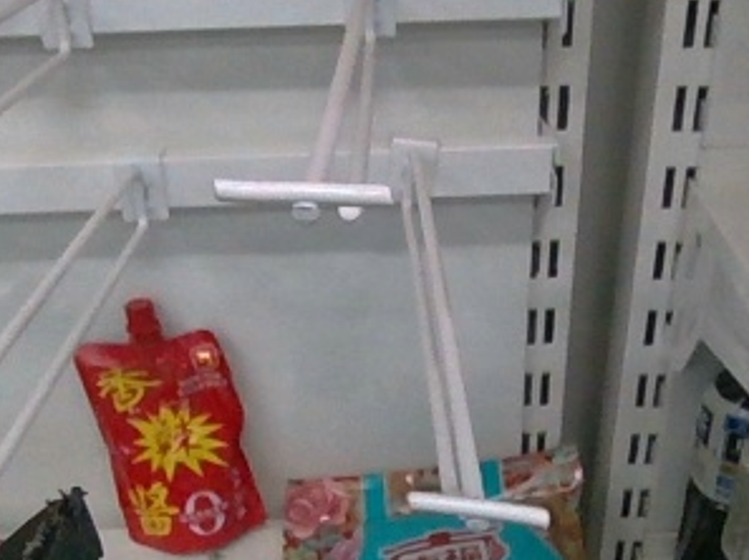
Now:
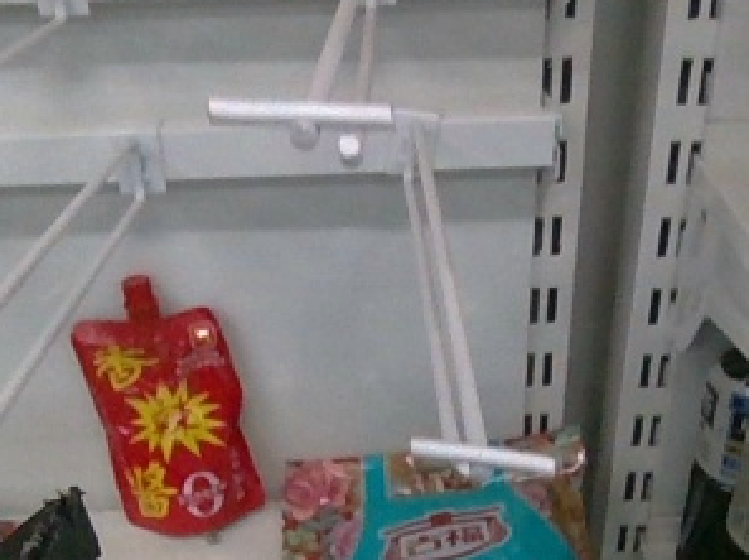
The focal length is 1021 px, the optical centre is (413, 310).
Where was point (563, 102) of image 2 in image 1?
[560, 128]
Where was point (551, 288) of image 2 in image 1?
[548, 310]
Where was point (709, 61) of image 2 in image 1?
[704, 89]
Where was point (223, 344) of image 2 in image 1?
[224, 365]
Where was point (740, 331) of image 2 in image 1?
[733, 357]
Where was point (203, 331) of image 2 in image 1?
[204, 353]
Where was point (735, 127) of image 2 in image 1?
[729, 153]
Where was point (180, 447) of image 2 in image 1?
[182, 467]
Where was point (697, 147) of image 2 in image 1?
[692, 172]
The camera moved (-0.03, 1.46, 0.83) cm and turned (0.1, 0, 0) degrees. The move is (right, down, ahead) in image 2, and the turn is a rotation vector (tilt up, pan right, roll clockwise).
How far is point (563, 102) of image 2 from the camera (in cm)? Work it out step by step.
Same point in image 1: (560, 128)
Lens distortion: small
Corrected for the turn = (560, 128) rotated by (-0.1, 0, 0) degrees = (560, 130)
Shift in y = 130 - 102 = 28 px
Pixels from centre = 130 - 310 = -180 px
Depth = (focal length · move down - pixels from centre · move ahead) / shift = (1021 · 1.46 - (-180) · 0.83) / 28 = (1490.66 - (-149.4)) / 28 = 1640.06 / 28 = 58.6 cm
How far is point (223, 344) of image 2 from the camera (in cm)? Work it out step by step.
Same point in image 1: (224, 365)
Lens distortion: small
Corrected for the turn = (224, 365) rotated by (-0.1, 0, 0) degrees = (224, 367)
Shift in y = 367 - 344 = 23 px
Pixels from centre = 367 - 310 = 57 px
Depth = (focal length · move down - pixels from centre · move ahead) / shift = (1021 · 1.46 - 57 · 0.83) / 23 = (1490.66 - 47.31) / 23 = 1443.35 / 23 = 62.8 cm
